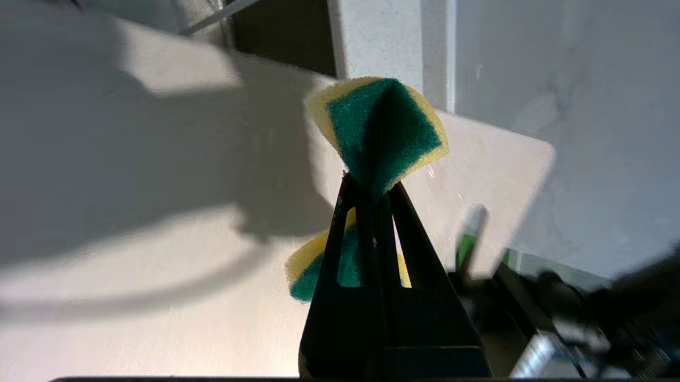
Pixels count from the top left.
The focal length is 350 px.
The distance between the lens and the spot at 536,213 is 19.8 in.
